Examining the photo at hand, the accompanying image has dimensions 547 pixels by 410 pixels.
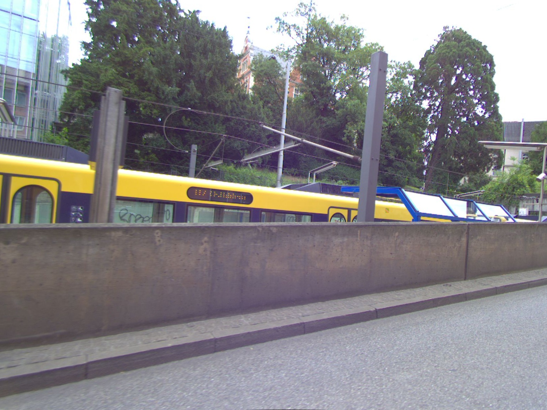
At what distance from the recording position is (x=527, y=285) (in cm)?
643

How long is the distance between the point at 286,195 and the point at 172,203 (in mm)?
2669

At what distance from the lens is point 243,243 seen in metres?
4.13

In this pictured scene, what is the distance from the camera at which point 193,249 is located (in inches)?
151

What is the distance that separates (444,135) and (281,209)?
110 feet

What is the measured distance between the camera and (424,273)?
579 cm

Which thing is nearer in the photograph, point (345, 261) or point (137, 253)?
point (137, 253)

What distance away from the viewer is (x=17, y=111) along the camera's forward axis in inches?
805

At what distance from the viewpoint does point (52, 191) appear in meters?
5.93

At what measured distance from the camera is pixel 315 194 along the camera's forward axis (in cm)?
854

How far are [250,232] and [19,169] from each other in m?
4.26

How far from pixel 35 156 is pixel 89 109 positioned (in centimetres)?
312

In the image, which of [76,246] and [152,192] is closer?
[76,246]

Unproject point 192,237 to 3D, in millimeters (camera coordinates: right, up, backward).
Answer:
(-910, -357, -3834)

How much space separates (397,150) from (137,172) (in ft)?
142

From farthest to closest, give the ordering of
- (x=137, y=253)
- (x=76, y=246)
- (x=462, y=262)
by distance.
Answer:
(x=462, y=262)
(x=137, y=253)
(x=76, y=246)

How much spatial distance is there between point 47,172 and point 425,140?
1651 inches

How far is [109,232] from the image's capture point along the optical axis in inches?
135

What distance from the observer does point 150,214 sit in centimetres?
912

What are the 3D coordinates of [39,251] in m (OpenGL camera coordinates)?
(-2.13, -0.41, -3.17)

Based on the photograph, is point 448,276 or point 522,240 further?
point 522,240

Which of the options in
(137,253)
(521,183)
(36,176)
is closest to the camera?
(137,253)

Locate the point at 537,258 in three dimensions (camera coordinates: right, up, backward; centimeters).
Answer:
(628, -122, -770)
